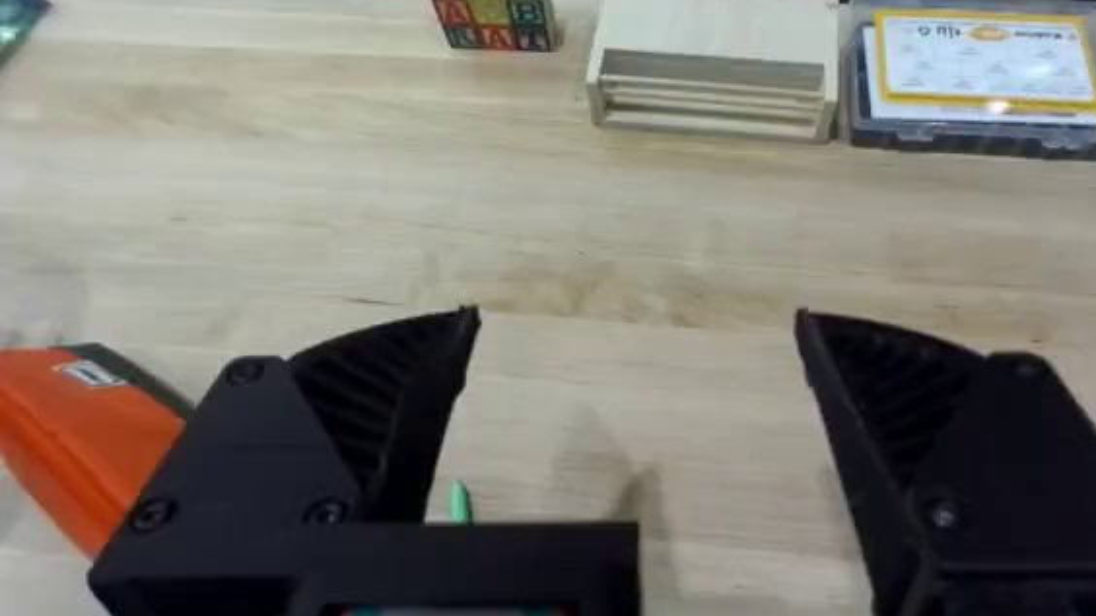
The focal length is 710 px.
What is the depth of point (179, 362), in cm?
49.6
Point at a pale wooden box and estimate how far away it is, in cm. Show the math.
Pixel: (719, 55)
Endpoints: (591, 51), (835, 67)
Size in the image = √((835 - 591)² + (67 - 51)²) = 245 px
Actual size ≈ 18.3 cm
Depth = focal length × actual size / size in the image = 710 × 18.3 / 245 = 53.0 cm
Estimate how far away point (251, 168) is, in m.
0.57
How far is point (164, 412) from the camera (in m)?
0.43
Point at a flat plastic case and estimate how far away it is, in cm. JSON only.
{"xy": [992, 65], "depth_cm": 53.6}
